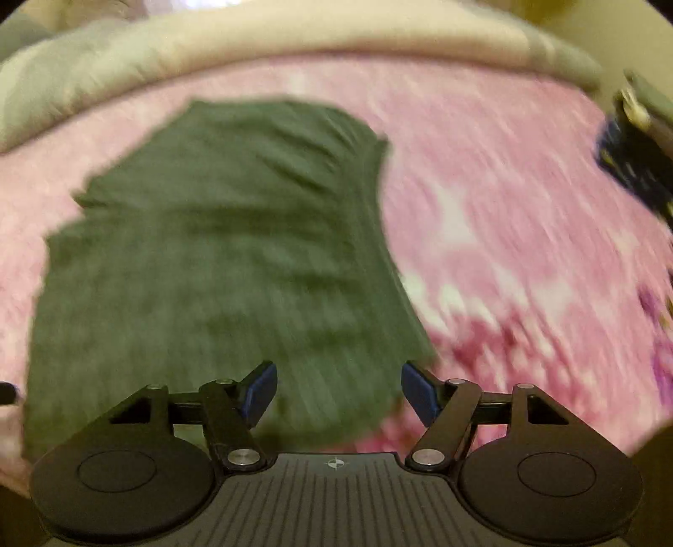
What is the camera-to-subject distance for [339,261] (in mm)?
223

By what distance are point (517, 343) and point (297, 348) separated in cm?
15.9

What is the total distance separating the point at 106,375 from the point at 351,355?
176 millimetres

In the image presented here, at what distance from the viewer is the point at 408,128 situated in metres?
0.339

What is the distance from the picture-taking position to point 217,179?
0.277m

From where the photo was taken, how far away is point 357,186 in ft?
0.857

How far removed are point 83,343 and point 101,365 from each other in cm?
3.5

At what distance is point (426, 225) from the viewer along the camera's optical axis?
0.257 meters

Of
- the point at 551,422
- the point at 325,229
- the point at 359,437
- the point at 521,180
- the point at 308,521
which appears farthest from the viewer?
the point at 521,180

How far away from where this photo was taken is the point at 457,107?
38.0 centimetres

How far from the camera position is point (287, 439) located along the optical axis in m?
0.168

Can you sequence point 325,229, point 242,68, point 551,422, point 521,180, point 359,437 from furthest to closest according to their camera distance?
point 242,68 → point 521,180 → point 325,229 → point 359,437 → point 551,422

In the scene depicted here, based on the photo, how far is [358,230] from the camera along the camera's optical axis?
23.8cm

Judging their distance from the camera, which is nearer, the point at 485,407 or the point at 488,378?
the point at 485,407

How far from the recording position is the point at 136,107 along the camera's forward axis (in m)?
0.417

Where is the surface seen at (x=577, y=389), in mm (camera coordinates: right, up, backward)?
(187, -77, -181)

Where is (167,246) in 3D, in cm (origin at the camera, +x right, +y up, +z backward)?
(-14.5, 3.7, -23.8)

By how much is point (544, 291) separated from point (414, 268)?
119 millimetres

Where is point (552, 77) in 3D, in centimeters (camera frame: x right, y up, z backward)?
(57.0, 56.3, -53.4)

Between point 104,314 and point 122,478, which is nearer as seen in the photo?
point 122,478

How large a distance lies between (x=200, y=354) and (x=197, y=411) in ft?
0.382

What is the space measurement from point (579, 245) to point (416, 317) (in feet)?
0.698

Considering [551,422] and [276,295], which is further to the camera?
[276,295]
